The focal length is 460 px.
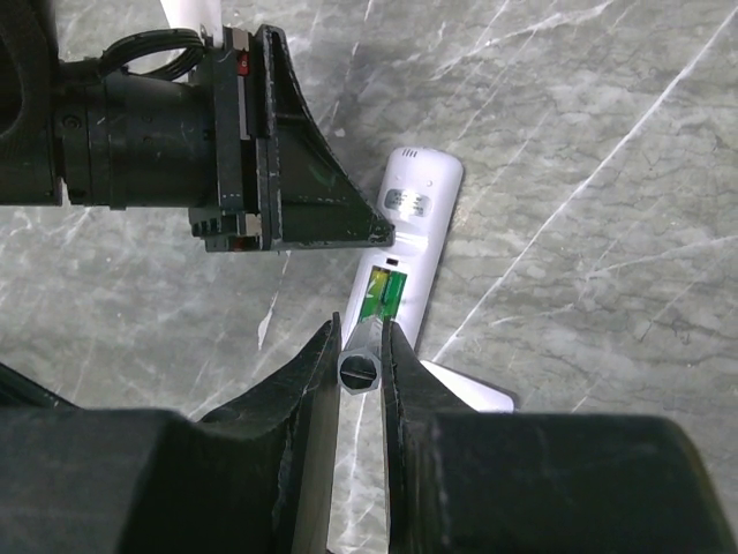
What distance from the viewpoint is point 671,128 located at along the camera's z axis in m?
0.24

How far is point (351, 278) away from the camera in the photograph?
28.9cm

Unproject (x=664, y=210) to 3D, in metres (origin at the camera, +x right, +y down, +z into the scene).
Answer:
(0.152, -0.034, 0.238)

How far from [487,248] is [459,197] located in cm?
3.5

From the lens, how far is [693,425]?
22.9 cm

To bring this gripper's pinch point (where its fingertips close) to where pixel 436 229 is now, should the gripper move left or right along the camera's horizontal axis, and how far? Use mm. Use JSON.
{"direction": "right", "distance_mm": 38}

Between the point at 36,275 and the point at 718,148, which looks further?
the point at 36,275

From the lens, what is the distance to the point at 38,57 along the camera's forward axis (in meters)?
0.14

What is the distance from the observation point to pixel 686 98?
0.781 feet

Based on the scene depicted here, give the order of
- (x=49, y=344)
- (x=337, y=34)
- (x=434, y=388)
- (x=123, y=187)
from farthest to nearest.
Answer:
(x=49, y=344), (x=337, y=34), (x=123, y=187), (x=434, y=388)

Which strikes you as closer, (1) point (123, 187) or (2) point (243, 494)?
(2) point (243, 494)

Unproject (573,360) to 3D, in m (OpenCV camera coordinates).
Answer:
(0.107, 0.047, 0.247)

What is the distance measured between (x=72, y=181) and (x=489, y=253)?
20.6 centimetres

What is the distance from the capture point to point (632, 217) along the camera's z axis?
9.56 inches

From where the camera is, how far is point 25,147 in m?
0.16

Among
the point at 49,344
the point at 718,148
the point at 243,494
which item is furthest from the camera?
the point at 49,344

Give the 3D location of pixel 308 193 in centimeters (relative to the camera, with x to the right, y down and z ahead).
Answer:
(-3.4, -4.0, 22.6)

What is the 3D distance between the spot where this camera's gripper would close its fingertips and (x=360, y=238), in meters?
0.10

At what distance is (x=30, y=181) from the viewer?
6.64 inches

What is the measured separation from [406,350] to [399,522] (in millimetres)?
53

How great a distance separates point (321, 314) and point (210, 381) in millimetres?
97

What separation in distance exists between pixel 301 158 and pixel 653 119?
0.19 m

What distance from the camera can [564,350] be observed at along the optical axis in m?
0.25

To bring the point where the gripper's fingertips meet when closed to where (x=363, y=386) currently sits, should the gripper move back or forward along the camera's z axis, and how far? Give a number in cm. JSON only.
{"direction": "back", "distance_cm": 2.5}

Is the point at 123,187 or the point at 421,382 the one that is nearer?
the point at 421,382

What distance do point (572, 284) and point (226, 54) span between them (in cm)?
20.6

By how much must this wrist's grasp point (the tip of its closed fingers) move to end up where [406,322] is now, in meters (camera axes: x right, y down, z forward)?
(0.022, 0.009, 0.110)
